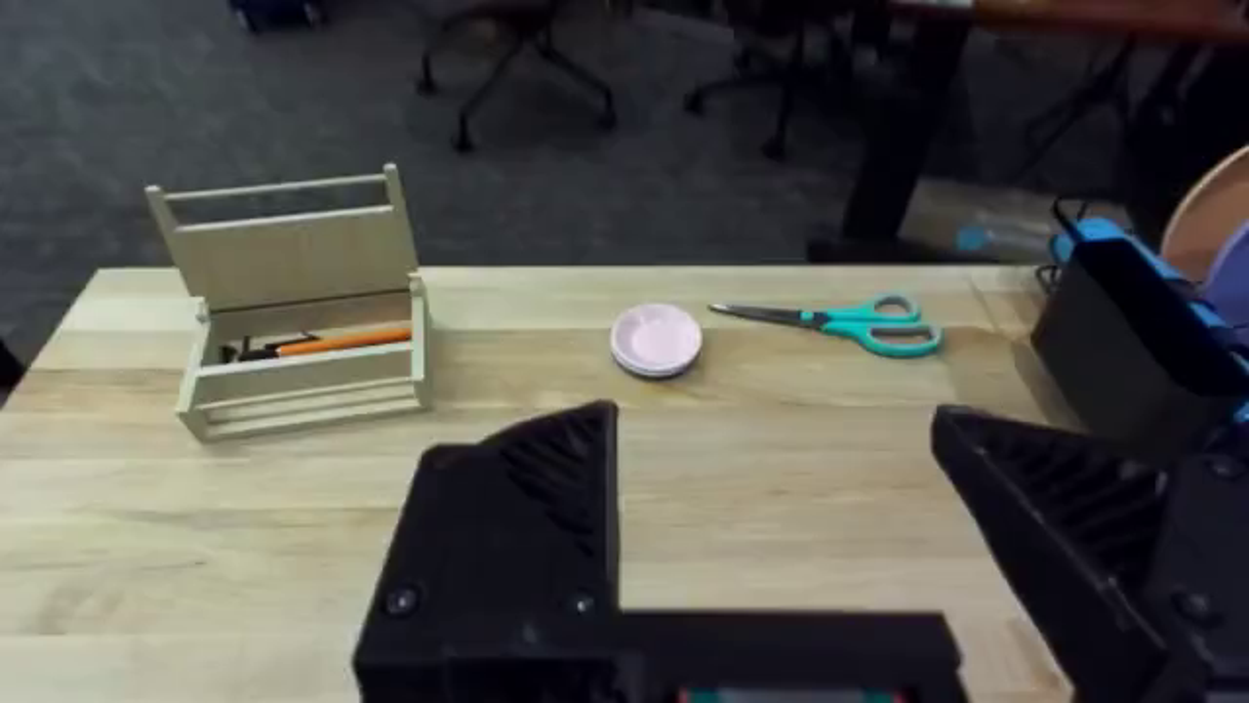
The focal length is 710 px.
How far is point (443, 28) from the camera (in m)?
3.01
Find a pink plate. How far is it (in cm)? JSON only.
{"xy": [656, 334], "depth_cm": 64.5}
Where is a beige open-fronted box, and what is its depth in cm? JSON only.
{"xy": [297, 274], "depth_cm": 60.3}
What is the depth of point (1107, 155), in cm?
244.9
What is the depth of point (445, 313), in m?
0.67
